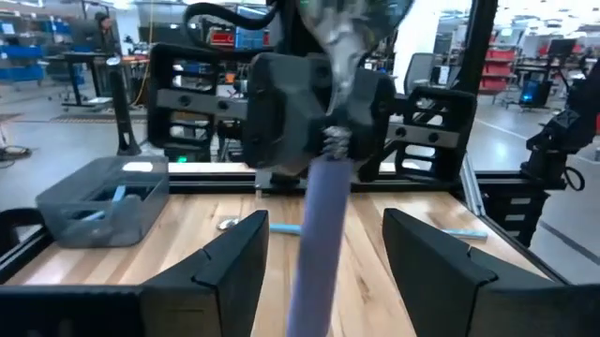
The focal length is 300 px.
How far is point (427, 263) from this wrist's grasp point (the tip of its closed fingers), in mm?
40

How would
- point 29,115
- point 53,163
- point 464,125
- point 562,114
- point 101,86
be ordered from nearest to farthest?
point 464,125 → point 562,114 → point 53,163 → point 29,115 → point 101,86

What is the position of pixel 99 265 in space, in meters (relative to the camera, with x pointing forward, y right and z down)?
(0.421, -0.283, 0.132)

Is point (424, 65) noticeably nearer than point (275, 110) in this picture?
No

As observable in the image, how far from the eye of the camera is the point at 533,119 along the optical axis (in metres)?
4.765

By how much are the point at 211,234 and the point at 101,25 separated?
5564 millimetres

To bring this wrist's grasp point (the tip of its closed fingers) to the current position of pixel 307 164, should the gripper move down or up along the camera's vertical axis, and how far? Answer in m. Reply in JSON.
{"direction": "up", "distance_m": 0.022}

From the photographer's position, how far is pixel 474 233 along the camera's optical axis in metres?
0.511

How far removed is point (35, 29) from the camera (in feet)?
15.738

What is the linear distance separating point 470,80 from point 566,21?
18.801 feet

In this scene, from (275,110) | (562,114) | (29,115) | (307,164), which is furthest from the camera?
(29,115)

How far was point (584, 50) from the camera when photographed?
4472 millimetres

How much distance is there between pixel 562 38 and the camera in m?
4.570

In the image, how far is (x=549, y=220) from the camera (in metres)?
2.384

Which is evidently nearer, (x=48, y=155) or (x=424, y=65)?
(x=48, y=155)

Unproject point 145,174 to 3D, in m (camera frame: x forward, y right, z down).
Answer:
(0.607, -0.314, 0.006)

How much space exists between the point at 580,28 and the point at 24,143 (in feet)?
25.188

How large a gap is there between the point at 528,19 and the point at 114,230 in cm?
627.3

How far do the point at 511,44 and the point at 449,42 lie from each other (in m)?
1.302

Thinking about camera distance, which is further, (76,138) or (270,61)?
(76,138)

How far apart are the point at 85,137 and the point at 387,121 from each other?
478.0 centimetres

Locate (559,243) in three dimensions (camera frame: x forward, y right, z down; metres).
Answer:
(2.100, 1.798, 0.507)

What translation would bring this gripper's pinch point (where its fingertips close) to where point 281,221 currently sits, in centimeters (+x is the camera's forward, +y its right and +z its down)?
(43.5, -4.6, 7.1)

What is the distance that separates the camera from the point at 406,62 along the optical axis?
4.618 meters

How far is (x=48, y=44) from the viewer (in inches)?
193.33

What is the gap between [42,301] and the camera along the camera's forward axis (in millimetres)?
34

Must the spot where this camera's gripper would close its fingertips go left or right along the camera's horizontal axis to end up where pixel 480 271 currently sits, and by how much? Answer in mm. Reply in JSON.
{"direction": "right", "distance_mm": 27}
